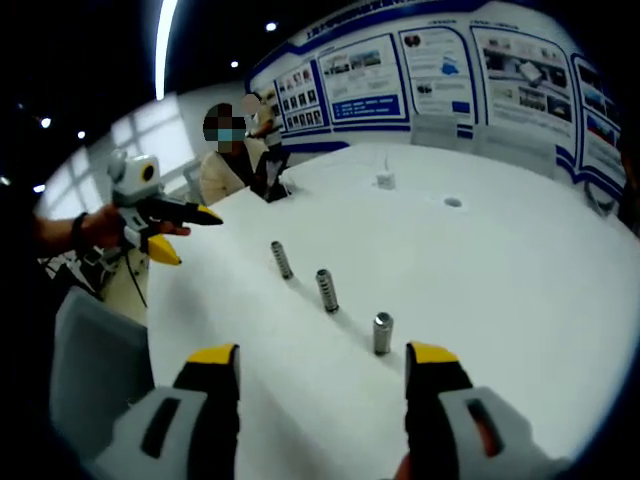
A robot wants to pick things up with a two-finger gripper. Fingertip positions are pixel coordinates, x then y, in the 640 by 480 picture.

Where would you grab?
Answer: [[311, 298], [345, 289]]

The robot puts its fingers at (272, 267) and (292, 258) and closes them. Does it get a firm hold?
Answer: Yes

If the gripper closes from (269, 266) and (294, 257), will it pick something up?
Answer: Yes

